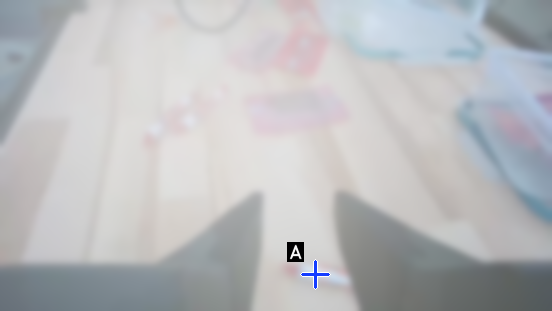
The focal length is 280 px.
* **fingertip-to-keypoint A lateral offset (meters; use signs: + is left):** -0.018
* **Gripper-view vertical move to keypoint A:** down
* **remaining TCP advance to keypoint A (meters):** 0.063
